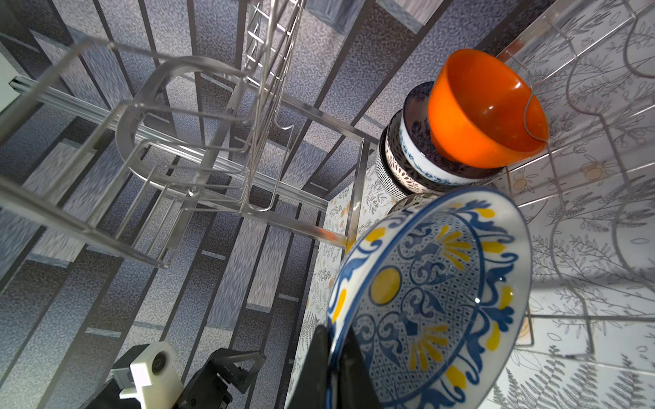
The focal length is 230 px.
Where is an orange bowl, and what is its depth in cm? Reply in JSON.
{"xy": [481, 94], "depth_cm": 23.4}
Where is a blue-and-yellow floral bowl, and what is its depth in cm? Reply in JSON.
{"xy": [431, 291], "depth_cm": 14.6}
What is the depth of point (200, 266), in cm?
69.5
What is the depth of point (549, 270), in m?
0.20
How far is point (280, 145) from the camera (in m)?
0.67
